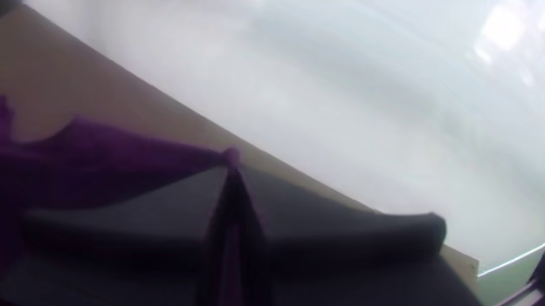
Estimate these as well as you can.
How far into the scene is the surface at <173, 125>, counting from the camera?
Approximately 0.460 meters.
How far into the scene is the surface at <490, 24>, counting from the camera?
Approximately 0.302 meters.
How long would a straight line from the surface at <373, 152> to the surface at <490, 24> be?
Approximately 0.318 meters.
